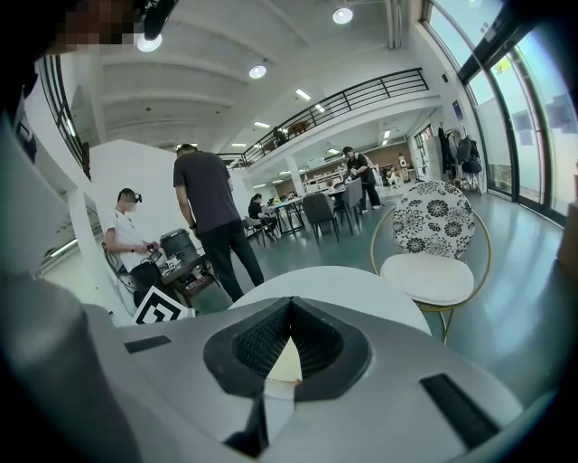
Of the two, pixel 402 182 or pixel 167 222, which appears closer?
pixel 167 222

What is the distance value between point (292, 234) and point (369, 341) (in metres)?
3.095

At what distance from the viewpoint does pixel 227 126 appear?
14.872ft

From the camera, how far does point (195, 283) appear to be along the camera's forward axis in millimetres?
1556

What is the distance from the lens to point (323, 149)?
4651 mm

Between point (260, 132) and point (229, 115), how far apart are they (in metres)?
1.447

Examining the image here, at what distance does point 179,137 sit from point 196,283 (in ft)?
21.033

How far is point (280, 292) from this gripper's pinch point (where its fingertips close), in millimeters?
317

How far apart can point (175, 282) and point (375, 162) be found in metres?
7.179

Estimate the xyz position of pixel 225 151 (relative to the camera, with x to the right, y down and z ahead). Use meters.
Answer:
(-3.023, -3.715, 5.493)

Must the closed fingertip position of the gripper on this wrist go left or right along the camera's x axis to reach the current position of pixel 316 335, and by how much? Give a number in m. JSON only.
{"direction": "right", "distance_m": 0.023}

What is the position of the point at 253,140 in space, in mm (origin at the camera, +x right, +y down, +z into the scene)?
(-1594, -3922, 5180)

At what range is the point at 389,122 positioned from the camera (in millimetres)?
2953

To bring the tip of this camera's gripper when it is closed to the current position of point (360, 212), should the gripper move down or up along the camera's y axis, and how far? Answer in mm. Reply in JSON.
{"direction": "up", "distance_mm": 418}

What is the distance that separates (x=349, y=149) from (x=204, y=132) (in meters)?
5.951

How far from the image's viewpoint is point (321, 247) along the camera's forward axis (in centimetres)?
205.9

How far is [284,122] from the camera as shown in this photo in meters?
4.252

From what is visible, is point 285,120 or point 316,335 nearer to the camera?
point 316,335

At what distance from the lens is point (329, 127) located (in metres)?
3.428

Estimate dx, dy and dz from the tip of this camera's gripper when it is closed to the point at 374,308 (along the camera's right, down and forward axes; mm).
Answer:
(181, 108, 126)

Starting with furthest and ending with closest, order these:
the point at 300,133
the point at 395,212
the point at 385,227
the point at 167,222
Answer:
the point at 300,133 > the point at 167,222 > the point at 385,227 > the point at 395,212

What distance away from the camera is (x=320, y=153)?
15.621 ft

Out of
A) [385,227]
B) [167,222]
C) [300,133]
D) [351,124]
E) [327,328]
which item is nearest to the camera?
[327,328]

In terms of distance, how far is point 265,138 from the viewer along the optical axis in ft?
16.821

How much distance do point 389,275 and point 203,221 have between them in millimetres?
1184

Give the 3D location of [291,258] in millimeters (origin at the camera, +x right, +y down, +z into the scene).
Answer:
(18, 418, 2064)

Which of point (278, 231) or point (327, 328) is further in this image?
point (278, 231)
